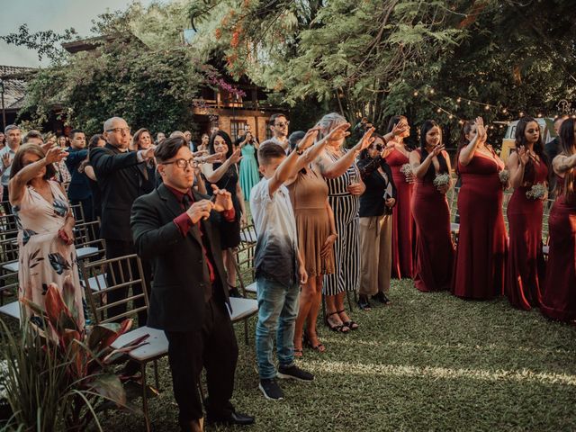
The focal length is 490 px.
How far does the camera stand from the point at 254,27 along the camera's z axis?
7.48 m

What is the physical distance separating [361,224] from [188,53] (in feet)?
45.4

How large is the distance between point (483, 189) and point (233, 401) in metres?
3.48

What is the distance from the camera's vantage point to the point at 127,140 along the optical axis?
15.0 ft

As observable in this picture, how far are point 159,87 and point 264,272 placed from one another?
15.3 metres

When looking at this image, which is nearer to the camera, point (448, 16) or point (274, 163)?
point (274, 163)

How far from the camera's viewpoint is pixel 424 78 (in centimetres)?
1333

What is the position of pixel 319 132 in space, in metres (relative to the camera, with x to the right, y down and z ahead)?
(0.29, -0.74, 4.42)

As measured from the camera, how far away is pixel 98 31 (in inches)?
853

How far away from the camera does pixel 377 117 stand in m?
16.7

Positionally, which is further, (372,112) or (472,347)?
(372,112)

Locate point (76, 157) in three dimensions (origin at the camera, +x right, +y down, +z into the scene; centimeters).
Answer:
(-310, -86, 725)

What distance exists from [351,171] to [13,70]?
96.1ft

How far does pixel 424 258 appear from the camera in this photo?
5777mm

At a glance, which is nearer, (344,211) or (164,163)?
(164,163)

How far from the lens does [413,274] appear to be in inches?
246

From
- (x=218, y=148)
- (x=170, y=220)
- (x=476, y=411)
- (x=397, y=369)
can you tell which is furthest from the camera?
(x=218, y=148)

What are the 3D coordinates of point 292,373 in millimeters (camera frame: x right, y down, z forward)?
(37, 1166, 3672)

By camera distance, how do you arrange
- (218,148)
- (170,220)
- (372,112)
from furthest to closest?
(372,112) → (218,148) → (170,220)

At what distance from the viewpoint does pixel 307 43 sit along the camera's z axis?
395 inches

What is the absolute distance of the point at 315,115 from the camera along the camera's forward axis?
20.1 meters

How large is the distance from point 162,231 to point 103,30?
750 inches

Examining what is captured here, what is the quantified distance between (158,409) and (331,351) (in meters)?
1.51
